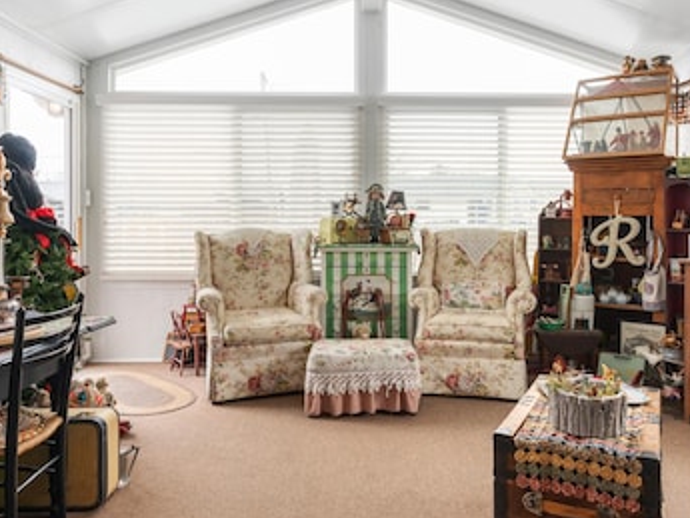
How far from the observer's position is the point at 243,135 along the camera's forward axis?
5.06 m

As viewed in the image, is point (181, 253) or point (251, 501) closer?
point (251, 501)

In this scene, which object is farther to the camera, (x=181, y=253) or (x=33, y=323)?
(x=181, y=253)

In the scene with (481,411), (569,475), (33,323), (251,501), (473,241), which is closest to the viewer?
(569,475)

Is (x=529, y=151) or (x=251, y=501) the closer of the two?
(x=251, y=501)

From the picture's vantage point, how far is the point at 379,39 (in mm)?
4966

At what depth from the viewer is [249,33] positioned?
16.6 feet

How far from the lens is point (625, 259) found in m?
4.09

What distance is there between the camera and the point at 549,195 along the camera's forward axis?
5.02 meters

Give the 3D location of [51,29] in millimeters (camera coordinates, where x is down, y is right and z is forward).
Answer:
(-1665, -2106, 4246)

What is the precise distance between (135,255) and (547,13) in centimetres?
396

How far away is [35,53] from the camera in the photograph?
14.2 feet

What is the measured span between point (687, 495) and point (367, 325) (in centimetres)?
233

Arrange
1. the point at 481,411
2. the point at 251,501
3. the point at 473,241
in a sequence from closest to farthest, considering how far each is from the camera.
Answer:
the point at 251,501 → the point at 481,411 → the point at 473,241

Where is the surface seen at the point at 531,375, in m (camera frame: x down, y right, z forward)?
(0.87, 1.42, 4.53)

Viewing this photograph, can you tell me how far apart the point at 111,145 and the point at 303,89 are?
5.59 feet

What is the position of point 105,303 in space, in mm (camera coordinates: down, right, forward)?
(355, -2034, 5195)

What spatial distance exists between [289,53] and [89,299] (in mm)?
2702

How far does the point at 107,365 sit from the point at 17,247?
8.84 ft

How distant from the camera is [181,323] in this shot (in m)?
4.96

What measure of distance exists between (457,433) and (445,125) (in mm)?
2687

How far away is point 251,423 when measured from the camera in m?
3.62

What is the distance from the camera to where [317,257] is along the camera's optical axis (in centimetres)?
506
